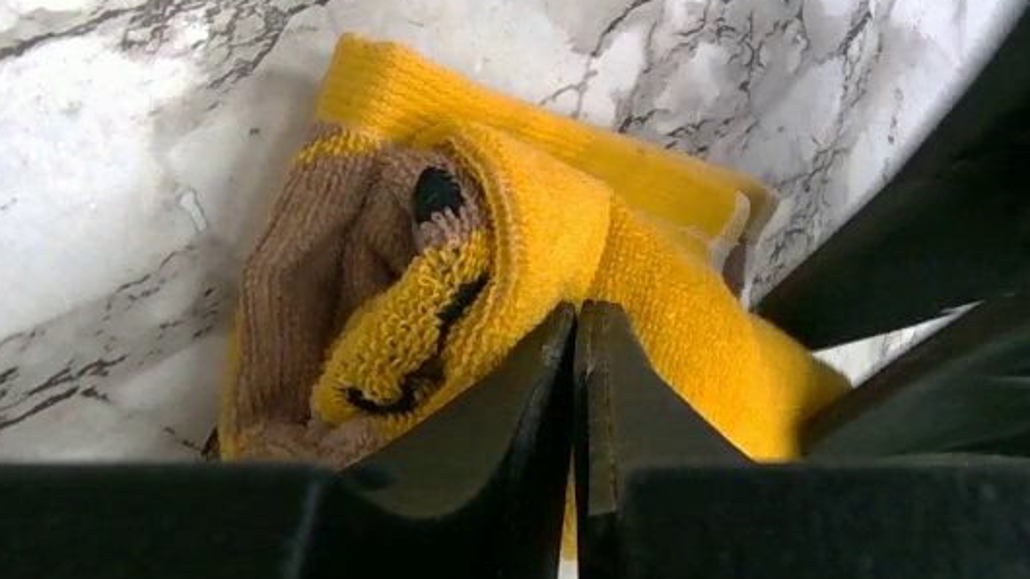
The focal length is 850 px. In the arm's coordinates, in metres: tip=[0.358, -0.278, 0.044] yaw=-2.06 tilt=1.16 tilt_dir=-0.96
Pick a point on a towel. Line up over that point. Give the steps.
Towel: at (469, 212)
Going straight down, the gripper lands at: (461, 314)
Error right in the picture ≈ -0.026 m
Error up in the picture ≈ 0.018 m
Picture right, in the arm's axes = (cos(yaw), sin(yaw)) = (cos(-2.06), sin(-2.06)) = (-0.470, -0.883)
Picture up, in the arm's axes = (-sin(yaw), cos(yaw)) = (0.883, -0.470)
Move = error right × picture right + error up × picture up = -0.026 × (-0.470, -0.883) + 0.018 × (0.883, -0.470) = (0.028, 0.014) m
New position = tip + move = (0.358, -0.278) + (0.028, 0.014) = (0.386, -0.264) m
Distance to move = √(0.028² + 0.014²) = 0.031 m
Lined up before moving (within 0.02 m)? 0.031 ≥ 0.02, so no
